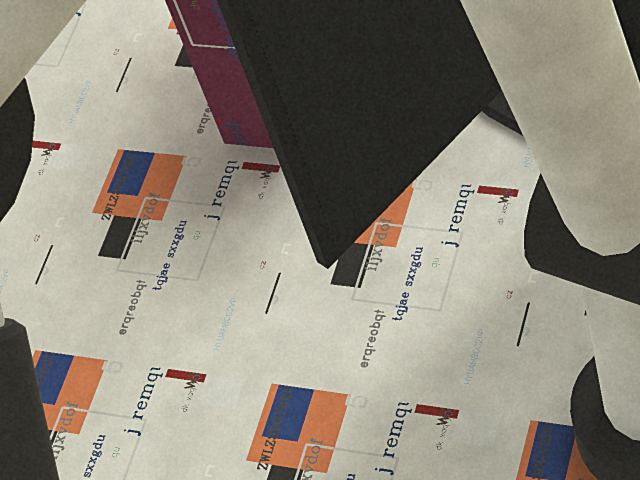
Operator: distance from camera to the spot at pixel (386, 476)?
Robot: The spot at pixel (386, 476) sits about 105.2 centimeters away.
Operator: For this image, determine the depth of the spot at pixel (311, 17).
Robot: Its depth is about 88.4 centimeters.
Operator: Say the depth of the spot at pixel (466, 100).
Robot: It's roughly 102.4 centimeters from the lens.
Operator: What is the true 3D distance from the spot at pixel (345, 200) to the spot at pixel (311, 17)?
Robot: That's roughly 13.0 centimeters.
Operator: How far does the camera sit from the spot at pixel (431, 184)?
Robot: Approximately 116.2 centimeters.
Operator: At what distance from the camera does the spot at pixel (520, 191) appear?
Robot: 114.4 centimeters.
Operator: I need to know if the spot at pixel (345, 200) is closer than 200 centimeters to the camera. Write 1 for yes and 0 for no.
Robot: 1
Operator: If I'm looking through this camera, how far away is the spot at pixel (535, 252)?
Robot: 87.1 centimeters or so.
